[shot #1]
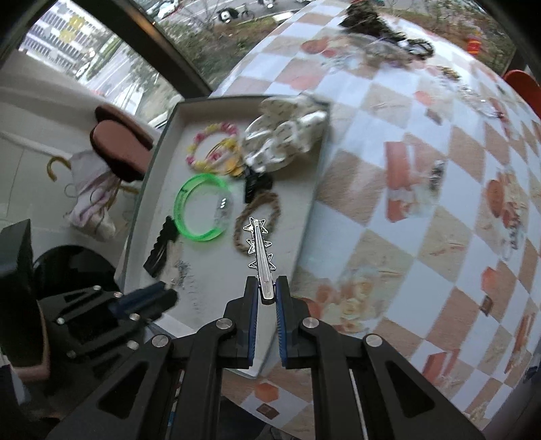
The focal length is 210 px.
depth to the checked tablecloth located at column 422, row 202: 173 millimeters
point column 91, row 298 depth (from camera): 129 millimeters
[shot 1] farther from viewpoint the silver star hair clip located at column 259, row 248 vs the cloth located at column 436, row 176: the cloth
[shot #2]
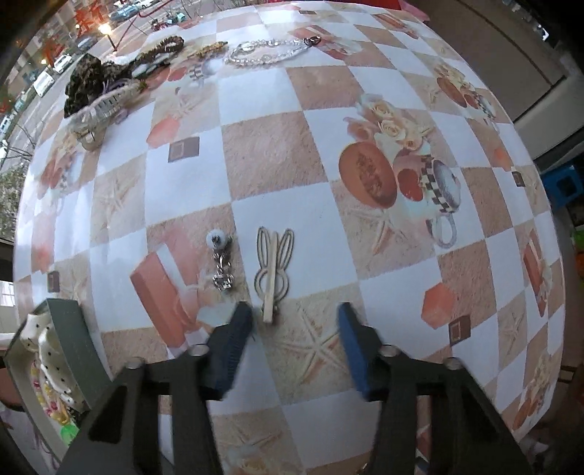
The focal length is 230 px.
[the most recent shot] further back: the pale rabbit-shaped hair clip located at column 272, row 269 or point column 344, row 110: point column 344, row 110
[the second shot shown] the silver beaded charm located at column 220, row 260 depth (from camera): 129 millimeters
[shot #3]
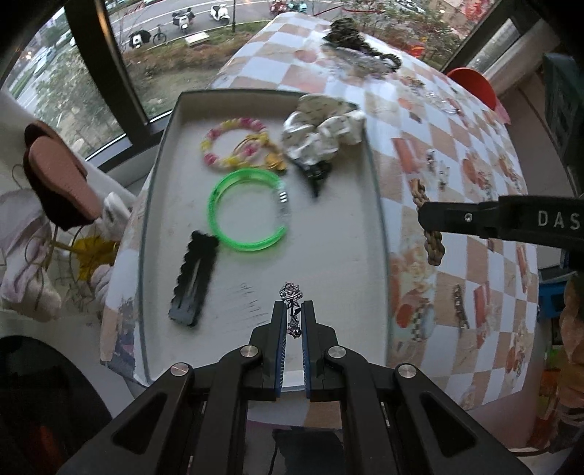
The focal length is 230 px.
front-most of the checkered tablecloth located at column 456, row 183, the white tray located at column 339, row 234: the white tray
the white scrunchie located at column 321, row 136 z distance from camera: 210 millimeters
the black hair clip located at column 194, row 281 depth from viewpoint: 180 millimeters
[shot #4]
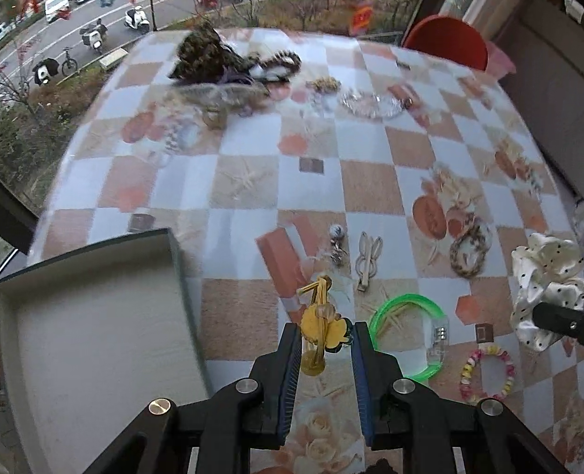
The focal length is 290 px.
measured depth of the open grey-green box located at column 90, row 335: 192 millimeters
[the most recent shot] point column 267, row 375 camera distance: 86 millimeters
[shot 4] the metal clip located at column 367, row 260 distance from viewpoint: 253 millimeters
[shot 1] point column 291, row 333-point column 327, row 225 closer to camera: point column 291, row 333
